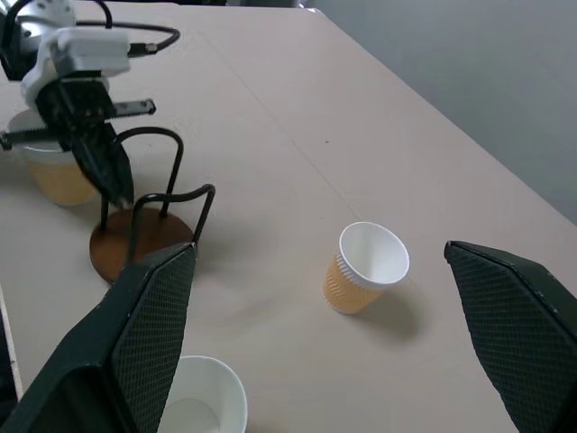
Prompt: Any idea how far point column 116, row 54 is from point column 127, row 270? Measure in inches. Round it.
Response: 9

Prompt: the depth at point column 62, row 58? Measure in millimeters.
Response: 237

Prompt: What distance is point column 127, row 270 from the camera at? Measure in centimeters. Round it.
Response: 8

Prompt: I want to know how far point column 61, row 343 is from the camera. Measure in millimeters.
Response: 61

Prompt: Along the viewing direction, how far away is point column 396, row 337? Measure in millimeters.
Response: 377

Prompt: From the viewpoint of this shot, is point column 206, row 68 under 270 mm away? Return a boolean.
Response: false

